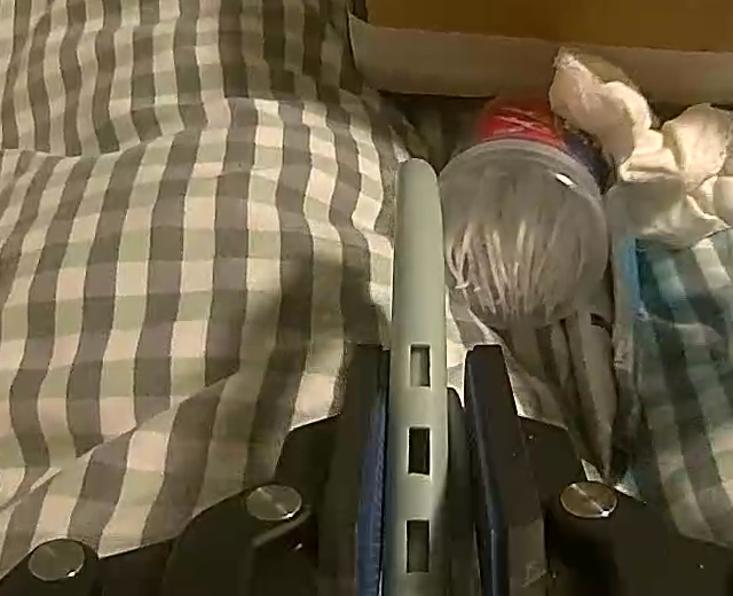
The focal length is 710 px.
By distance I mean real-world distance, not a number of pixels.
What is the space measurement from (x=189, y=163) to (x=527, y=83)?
5.43 inches

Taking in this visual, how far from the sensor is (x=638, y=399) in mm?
219

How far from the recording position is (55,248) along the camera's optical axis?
19.7 cm

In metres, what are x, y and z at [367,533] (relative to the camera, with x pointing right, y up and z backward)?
(0.000, -0.028, -0.079)

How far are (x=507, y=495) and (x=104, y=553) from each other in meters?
0.095

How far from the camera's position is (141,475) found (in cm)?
15.4

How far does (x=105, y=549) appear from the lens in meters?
0.137

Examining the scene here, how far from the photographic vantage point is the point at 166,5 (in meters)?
0.275

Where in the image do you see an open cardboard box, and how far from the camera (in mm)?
(599, 1), 219 mm

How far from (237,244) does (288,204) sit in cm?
2.3

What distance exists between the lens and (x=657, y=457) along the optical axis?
207 mm

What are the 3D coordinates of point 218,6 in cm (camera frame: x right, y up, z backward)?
(-6.4, 12.0, -27.3)

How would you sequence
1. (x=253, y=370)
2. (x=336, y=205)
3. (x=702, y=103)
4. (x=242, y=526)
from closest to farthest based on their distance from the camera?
(x=242, y=526) < (x=253, y=370) < (x=336, y=205) < (x=702, y=103)

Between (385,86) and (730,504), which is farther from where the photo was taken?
(385,86)

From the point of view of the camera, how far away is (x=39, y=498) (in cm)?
15.0

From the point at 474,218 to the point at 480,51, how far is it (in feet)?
0.231

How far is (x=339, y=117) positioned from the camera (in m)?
0.257

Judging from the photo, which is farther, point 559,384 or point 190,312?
point 559,384

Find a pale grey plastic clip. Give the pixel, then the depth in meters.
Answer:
(418, 311), 0.111 meters

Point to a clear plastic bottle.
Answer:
[527, 230]
